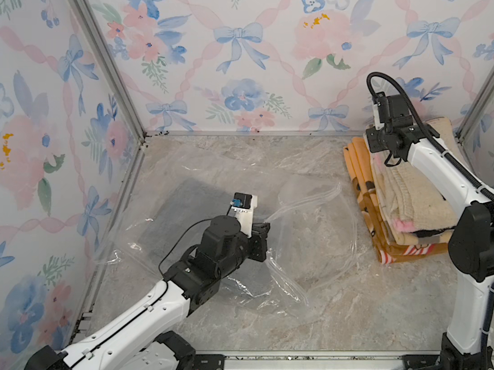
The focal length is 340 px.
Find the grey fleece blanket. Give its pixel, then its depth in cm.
(179, 205), 98.9 cm
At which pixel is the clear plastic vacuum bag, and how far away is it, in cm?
(314, 228), 99.5 cm
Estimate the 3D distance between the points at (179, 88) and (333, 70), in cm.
51.3
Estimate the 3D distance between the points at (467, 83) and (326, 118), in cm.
47.7
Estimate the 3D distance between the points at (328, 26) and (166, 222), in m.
0.72
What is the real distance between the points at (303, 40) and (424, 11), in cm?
34.4
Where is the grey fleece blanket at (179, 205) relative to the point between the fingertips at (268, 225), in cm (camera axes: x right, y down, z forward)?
-26.8, -2.8, 17.6
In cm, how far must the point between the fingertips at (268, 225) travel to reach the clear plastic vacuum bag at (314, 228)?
22.5
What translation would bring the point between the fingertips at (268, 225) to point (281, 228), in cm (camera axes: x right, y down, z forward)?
2.9, 1.8, 5.9
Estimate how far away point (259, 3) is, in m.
0.92
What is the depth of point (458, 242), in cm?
56.2
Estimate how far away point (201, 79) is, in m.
1.10
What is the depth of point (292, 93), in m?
1.15
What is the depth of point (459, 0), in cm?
90.6
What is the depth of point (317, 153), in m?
1.18
